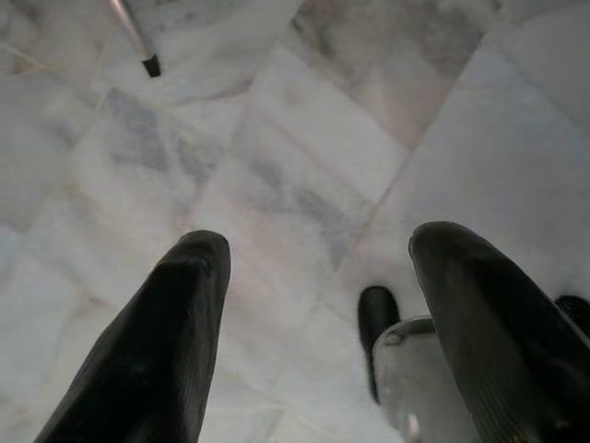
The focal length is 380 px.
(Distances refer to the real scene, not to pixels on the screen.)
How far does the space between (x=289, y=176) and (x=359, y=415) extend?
43.1cm

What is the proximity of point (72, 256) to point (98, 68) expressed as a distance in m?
0.369

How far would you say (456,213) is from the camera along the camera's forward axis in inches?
24.73

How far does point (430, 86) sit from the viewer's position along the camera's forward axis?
64.3 centimetres

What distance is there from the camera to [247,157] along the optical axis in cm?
67.1

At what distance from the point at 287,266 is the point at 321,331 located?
5.07 inches

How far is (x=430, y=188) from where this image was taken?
0.634m

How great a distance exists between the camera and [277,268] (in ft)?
2.156

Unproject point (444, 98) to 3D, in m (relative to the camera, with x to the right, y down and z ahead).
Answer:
(0.253, -0.210, 0.639)

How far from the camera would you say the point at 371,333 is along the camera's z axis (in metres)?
0.590

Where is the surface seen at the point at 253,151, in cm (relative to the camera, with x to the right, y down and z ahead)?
(-8.0, -12.3, 67.0)

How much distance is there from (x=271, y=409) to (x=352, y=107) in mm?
553

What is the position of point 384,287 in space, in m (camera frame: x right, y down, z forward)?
(0.147, 0.115, 0.631)

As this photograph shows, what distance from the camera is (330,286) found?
64.5cm

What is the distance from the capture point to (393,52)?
25.72 inches

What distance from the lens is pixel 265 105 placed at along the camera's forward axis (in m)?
0.672

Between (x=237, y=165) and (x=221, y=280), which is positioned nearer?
(x=221, y=280)

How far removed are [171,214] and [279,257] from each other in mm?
216

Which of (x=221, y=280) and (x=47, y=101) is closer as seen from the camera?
(x=221, y=280)

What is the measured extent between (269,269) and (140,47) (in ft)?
1.479
